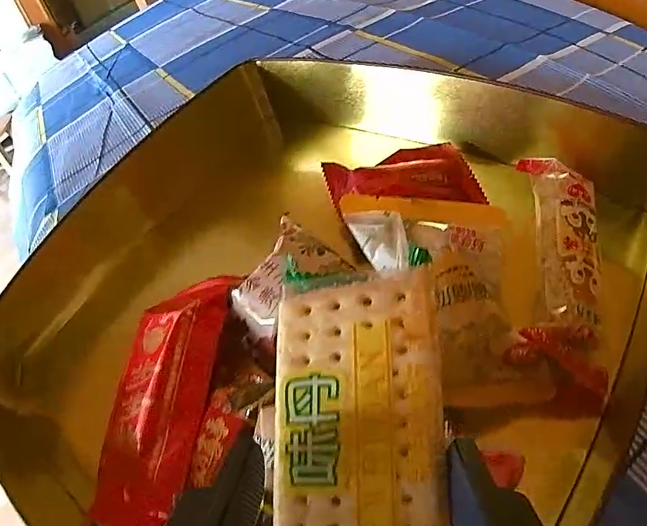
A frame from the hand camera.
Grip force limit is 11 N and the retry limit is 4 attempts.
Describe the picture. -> A gripper is at a packet of crackers in a shiny tray of wrapped snacks, which sits on a checked cloth.
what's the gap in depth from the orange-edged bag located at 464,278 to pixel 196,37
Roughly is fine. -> about 369 mm
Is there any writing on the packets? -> Yes, there is writing on the packets.
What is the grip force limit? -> 11 N
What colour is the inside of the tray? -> The inside of the tray is gold.
